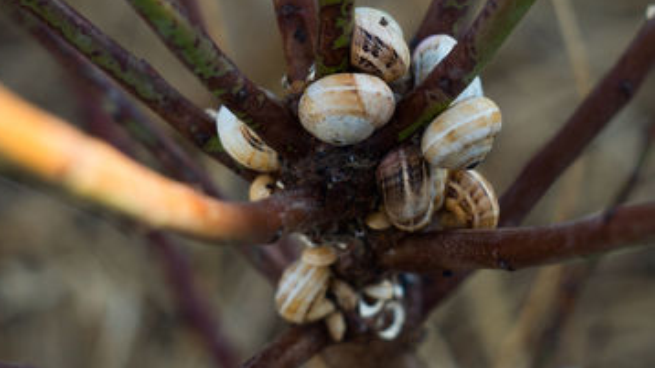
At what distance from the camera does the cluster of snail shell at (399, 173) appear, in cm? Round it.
20 centimetres

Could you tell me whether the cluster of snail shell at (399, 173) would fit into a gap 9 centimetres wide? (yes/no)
yes

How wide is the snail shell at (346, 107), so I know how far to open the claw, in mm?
14 millimetres

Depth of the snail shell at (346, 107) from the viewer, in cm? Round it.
20 centimetres

